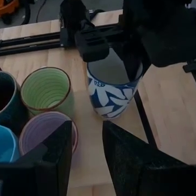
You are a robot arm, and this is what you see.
Operator: Find the left/right offset of the lavender mug @ (44, 130) relative to the tips of the gripper. I need it in mm.
Robot: Left 58 mm.
Operator: I need the approach-axis distance from the fingertips to the green mug @ (46, 90). I need it in mm.
Robot: Roughly 215 mm.
Operator: Would a 100 mm advance of the TCP along its approach vector fall short of the lavender mug @ (44, 130)? (yes/no)
Robot: Yes.
Operator: With respect to the gripper, is the green mug @ (46, 90) located on the left or on the right?
Robot: Left.
